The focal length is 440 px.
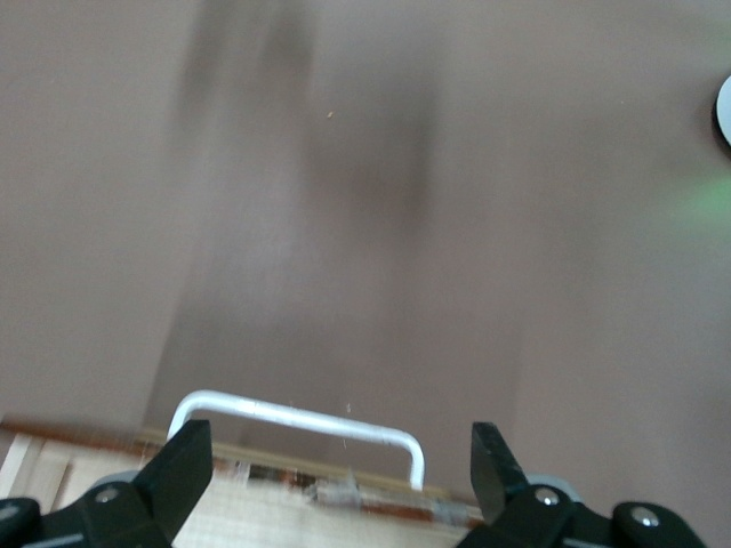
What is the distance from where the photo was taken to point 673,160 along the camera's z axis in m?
0.51

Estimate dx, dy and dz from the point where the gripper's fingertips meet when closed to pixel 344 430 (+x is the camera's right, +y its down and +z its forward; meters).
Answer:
(-0.013, 0.082, 0.256)

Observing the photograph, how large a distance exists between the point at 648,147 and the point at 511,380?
1.055 ft

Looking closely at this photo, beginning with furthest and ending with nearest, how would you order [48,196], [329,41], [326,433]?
[329,41], [48,196], [326,433]

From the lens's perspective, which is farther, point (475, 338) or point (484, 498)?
point (475, 338)

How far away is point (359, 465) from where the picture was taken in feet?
1.36

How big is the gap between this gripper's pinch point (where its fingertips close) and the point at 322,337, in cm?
27.5

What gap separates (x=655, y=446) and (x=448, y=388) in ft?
0.71

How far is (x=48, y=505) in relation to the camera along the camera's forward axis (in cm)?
27.8

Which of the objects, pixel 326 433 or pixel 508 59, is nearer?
pixel 326 433

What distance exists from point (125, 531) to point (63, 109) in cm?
52.3

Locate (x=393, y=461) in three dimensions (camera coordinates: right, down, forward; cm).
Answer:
(2.3, 17.3, 41.7)

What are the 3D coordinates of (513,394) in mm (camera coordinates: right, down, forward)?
(144, 115, 439)

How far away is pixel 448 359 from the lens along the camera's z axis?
17.40 inches

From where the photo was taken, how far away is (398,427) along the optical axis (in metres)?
0.42

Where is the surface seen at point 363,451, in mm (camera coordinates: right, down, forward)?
(-5, 163, 417)

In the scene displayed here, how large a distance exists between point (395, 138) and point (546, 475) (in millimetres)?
379

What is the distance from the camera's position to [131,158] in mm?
460

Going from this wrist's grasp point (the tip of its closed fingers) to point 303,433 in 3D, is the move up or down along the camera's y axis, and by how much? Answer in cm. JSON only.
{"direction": "down", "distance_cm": 8.3}

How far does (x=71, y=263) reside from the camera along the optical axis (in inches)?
17.04

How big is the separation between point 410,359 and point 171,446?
0.33 metres

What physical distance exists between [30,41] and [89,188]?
0.19 metres

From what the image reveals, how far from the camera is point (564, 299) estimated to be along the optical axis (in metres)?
0.46

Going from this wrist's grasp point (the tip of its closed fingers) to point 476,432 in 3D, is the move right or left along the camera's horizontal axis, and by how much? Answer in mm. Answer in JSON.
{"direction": "right", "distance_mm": 46}

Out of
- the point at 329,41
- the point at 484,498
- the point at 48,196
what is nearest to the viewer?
the point at 484,498

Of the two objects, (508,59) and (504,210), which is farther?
(508,59)

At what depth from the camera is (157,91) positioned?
0.48m
